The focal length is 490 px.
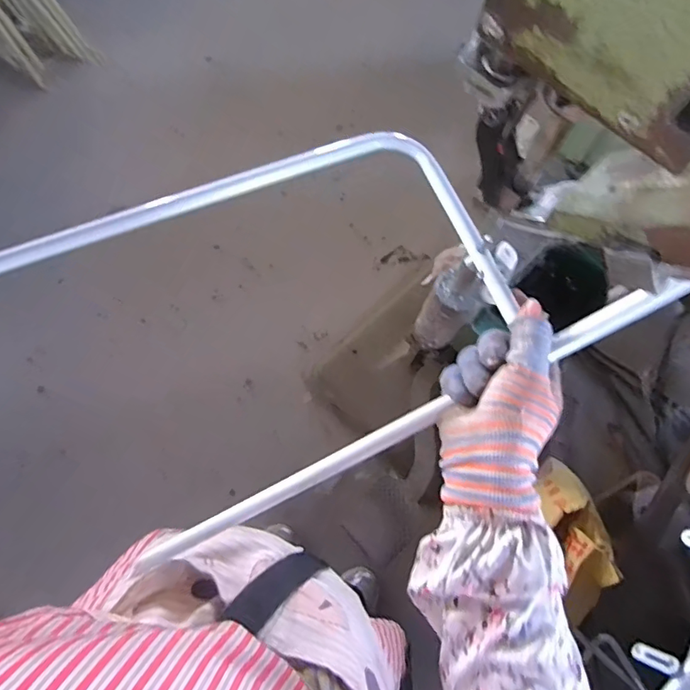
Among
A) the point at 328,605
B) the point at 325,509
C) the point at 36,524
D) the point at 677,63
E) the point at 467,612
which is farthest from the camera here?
the point at 36,524

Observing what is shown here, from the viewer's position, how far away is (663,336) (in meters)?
1.386

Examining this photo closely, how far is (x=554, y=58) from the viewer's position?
0.168 metres

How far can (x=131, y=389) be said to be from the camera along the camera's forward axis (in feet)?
4.794

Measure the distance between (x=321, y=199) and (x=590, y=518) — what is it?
1106mm

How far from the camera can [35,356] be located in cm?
140.7

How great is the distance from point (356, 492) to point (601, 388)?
2.532 ft

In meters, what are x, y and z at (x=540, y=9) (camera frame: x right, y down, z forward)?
(0.069, -0.118, 0.160)

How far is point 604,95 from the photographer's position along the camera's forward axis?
164mm

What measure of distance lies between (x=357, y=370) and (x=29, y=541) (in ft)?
3.247

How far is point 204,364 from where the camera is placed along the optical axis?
4.933 feet

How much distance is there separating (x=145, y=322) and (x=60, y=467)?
0.447 metres

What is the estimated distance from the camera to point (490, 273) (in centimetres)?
34.7

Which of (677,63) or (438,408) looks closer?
(677,63)

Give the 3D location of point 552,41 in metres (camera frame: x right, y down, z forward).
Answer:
(0.075, -0.109, 0.165)

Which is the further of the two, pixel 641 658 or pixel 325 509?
pixel 325 509

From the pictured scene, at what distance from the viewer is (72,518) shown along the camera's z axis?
1.376m

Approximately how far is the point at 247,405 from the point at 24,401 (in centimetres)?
61.6

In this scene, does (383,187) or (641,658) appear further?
(383,187)

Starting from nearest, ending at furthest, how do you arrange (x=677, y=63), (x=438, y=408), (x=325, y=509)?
(x=677, y=63), (x=438, y=408), (x=325, y=509)

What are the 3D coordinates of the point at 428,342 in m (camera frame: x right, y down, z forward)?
(0.085, -0.004, 0.499)

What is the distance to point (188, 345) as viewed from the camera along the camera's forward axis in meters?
1.485

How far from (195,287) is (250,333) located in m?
0.215
